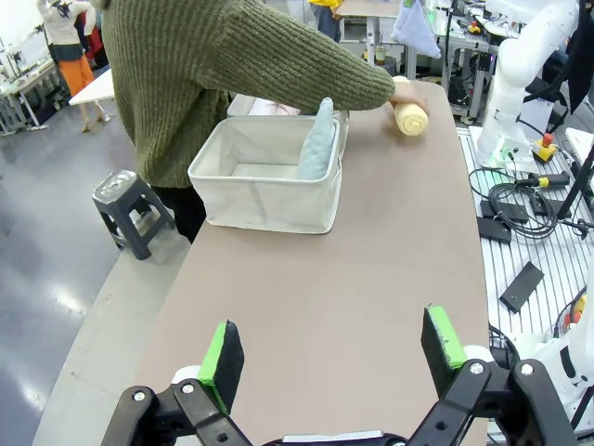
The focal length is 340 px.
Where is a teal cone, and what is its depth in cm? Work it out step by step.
Location: (317, 141)
Edges: (307, 136), (331, 142)
Span in pixels = √((331 − 307)² + (142 − 136)²) = 25 px
True span ≈ 5.0 cm
Distance = focal length × true span ÷ span in pixels = 340 × 5.0 ÷ 25 = 68.0 cm
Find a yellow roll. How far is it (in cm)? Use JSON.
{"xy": [412, 118], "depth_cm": 79.4}
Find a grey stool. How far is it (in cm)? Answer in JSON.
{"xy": [129, 208], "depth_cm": 167.7}
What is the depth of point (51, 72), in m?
3.461
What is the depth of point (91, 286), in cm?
174.8
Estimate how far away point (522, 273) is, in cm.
69.8
